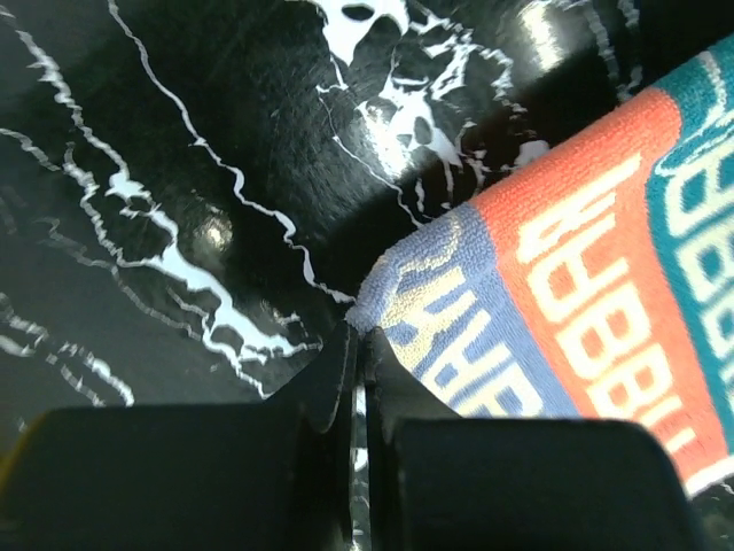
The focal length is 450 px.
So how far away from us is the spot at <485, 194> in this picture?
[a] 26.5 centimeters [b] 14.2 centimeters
[b]

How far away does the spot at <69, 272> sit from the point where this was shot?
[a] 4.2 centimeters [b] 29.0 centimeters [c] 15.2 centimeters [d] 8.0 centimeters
[c]

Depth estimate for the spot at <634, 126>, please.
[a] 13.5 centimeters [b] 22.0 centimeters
[a]

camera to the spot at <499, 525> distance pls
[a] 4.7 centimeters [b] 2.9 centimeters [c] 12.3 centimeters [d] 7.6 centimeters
[b]

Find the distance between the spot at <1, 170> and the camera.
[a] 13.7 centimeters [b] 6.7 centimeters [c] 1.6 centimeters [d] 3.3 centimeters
[a]

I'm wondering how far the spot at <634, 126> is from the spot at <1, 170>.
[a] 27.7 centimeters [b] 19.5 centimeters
[b]

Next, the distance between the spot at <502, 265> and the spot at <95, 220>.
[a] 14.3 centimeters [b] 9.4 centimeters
[a]

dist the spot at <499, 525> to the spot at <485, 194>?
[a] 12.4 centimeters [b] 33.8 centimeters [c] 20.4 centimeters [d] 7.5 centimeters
[a]

